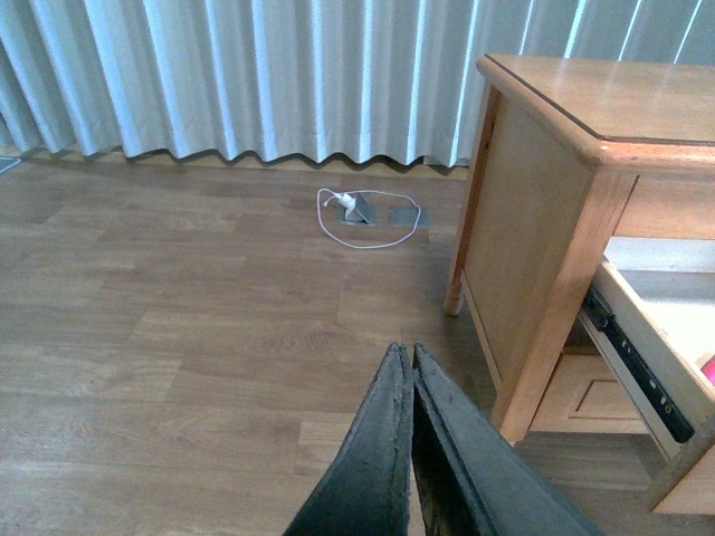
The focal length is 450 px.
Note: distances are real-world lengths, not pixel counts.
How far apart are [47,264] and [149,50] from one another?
77.0 cm

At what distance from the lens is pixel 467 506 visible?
6.2cm

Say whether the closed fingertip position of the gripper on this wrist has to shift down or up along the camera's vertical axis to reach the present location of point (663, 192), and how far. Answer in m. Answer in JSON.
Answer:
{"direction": "up", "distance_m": 0.090}

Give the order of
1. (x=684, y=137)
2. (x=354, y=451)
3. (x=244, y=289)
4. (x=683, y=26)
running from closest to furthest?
(x=354, y=451) < (x=684, y=137) < (x=244, y=289) < (x=683, y=26)

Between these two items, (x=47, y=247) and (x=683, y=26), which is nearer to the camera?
(x=47, y=247)

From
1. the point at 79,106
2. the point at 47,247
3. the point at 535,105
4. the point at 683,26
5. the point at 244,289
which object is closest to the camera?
the point at 535,105

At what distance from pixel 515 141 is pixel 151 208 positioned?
1.119 metres

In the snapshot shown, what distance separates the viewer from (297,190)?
1.482 meters

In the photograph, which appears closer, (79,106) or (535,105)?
(535,105)

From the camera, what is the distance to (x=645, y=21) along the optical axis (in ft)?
4.330

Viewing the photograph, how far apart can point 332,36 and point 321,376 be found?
109.3 centimetres

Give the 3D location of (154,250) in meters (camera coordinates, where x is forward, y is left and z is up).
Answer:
(1.146, 0.523, 0.061)

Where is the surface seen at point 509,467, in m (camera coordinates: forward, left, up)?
(0.064, -0.022, -0.028)

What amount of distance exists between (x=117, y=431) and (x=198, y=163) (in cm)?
116.3

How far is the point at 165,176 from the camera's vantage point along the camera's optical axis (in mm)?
1525

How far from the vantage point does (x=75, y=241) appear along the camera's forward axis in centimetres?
116.9

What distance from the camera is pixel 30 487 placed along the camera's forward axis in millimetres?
628

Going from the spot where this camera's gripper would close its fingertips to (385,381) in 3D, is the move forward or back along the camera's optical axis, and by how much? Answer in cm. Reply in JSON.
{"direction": "back", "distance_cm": 1.9}

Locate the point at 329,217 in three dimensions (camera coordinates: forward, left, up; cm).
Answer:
(133.1, 8.4, 17.0)

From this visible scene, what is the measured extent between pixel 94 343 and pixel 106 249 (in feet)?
1.194

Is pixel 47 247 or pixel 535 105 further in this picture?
pixel 47 247

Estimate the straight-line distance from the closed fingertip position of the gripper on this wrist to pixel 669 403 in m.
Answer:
0.341

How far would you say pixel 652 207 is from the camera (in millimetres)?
394

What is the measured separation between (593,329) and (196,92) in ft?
4.852

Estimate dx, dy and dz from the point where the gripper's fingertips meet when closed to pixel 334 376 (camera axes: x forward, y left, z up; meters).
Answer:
(0.720, 0.052, -0.171)

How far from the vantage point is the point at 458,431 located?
0.070 m

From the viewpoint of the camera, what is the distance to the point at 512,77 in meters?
0.554
